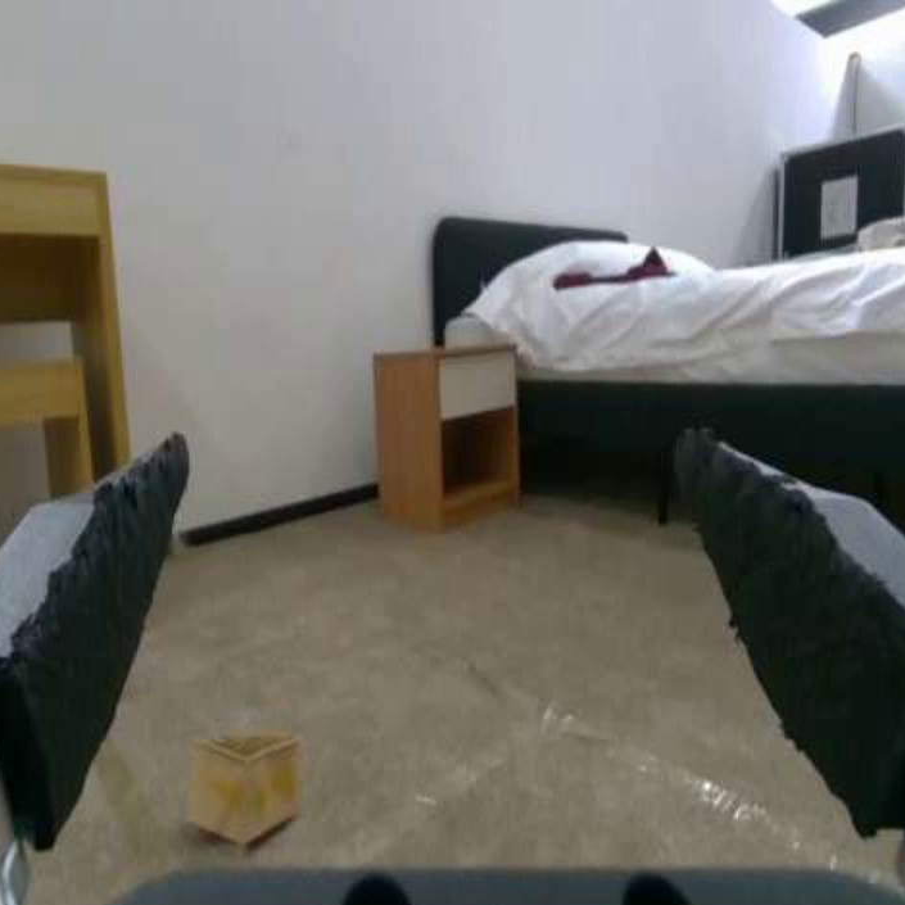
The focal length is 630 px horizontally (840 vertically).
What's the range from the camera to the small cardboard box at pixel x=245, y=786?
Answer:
The small cardboard box at pixel x=245, y=786 sits about 81 centimeters away.
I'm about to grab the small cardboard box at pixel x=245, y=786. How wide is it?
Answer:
About 15 centimeters, judging by the image.
